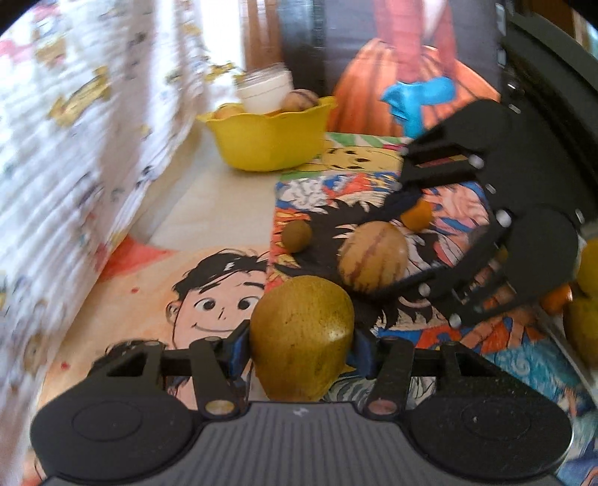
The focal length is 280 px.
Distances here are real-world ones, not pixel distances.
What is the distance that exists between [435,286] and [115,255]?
265 millimetres

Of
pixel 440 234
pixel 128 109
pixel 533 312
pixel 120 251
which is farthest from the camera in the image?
pixel 440 234

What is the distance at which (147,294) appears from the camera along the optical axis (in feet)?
0.69

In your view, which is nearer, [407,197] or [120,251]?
[407,197]

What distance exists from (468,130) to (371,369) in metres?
0.15

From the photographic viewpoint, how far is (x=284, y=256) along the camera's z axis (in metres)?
0.24

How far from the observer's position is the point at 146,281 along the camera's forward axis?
0.22 meters

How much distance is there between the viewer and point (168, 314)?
7.68 inches

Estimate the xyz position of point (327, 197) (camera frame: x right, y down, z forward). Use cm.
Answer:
(3.2, -7.3, 32.5)

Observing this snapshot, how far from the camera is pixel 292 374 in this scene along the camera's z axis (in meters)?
0.11

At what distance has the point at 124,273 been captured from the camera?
21.9cm

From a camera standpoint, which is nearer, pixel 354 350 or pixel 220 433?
pixel 220 433

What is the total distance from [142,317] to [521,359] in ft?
0.94

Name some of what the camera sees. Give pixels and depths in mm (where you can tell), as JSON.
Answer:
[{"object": "small brown fruit", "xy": [296, 236], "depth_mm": 239}, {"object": "green-yellow pear", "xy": [303, 338], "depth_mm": 116}, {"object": "small orange fruit", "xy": [418, 214]}, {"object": "yellow bowl", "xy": [267, 140], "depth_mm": 345}]

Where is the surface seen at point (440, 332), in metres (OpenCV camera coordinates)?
(0.096, 0.051, 0.169)

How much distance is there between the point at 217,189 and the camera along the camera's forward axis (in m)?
0.37

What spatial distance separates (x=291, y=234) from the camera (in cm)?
23.9

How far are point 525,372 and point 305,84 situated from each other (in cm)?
77.4
